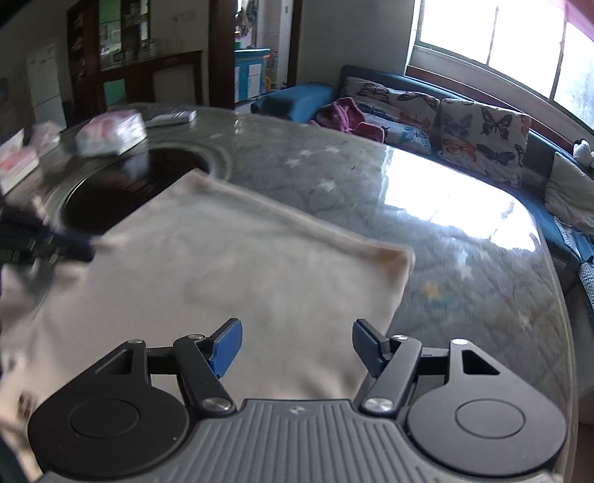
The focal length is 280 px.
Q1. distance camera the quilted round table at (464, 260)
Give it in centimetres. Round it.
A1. 26 centimetres

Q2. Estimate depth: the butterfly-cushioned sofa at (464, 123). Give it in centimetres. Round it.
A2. 128 centimetres

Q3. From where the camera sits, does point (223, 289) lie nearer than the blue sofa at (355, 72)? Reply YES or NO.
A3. YES

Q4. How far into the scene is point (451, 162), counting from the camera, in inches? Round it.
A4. 53 inches

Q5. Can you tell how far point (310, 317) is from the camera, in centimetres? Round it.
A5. 19 centimetres

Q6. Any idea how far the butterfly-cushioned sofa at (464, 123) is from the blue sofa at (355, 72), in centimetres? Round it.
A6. 77 centimetres

